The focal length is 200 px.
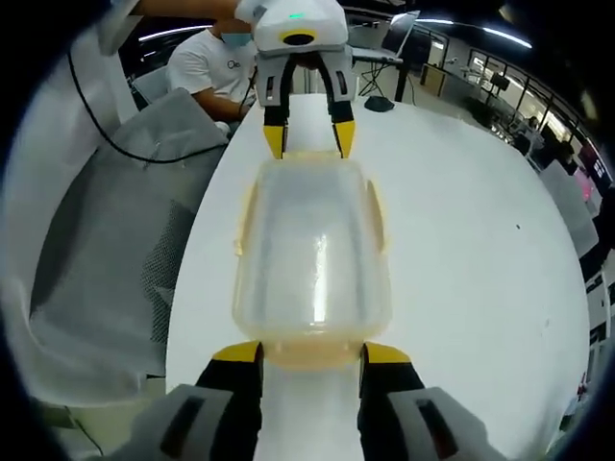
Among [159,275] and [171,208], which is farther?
[171,208]

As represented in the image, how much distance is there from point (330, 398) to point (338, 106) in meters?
0.283

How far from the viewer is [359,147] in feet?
1.079

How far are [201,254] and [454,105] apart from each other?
15.720ft

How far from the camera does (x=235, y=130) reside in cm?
63.8

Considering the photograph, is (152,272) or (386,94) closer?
(152,272)

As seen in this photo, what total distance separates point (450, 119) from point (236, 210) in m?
0.722

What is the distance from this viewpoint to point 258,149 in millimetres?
330

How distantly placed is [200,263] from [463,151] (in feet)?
1.952

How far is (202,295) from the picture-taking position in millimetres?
200

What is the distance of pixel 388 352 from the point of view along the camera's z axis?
0.291ft

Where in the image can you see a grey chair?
[115, 230]

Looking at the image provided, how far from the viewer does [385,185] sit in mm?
278

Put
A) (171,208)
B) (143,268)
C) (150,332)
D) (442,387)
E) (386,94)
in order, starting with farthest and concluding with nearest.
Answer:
(386,94), (171,208), (143,268), (150,332), (442,387)

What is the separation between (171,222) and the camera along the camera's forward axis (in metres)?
0.250

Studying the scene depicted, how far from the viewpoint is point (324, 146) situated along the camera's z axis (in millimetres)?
328

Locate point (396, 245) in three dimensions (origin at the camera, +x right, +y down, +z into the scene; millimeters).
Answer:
(105, 1, 228)

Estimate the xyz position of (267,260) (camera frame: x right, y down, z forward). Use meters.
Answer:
(-0.041, 0.016, 0.199)
